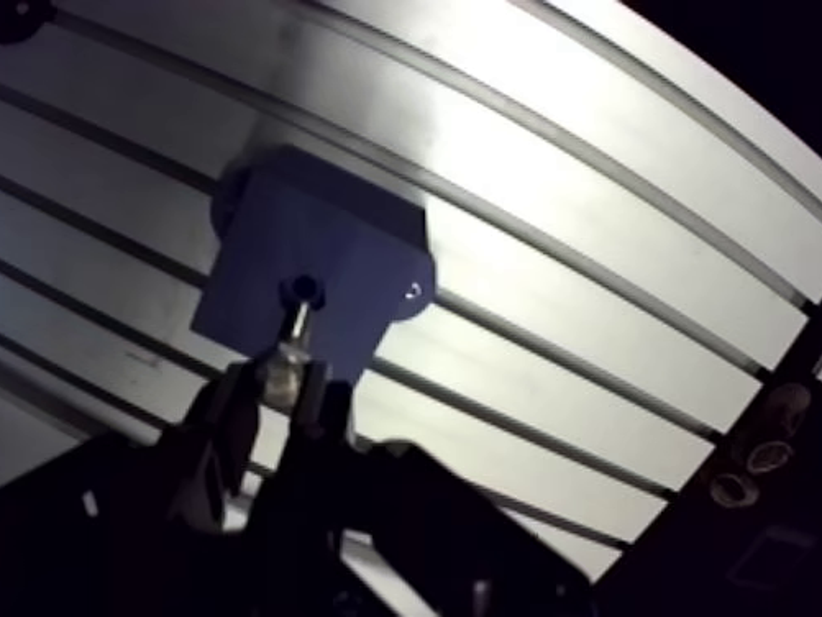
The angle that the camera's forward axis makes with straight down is 23°.
